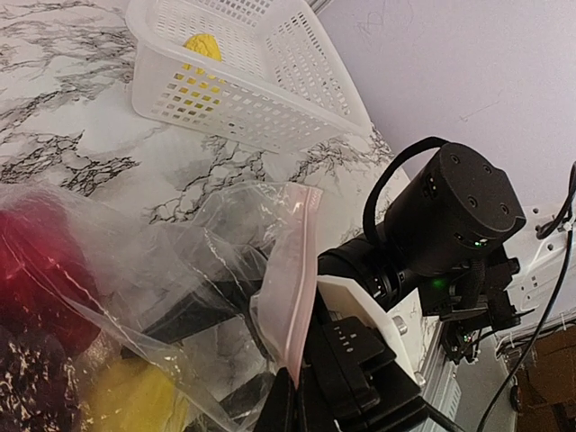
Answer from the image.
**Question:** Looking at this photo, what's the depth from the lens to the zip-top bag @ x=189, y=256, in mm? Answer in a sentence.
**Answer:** The distance from the camera to the zip-top bag @ x=189, y=256 is 225 mm.

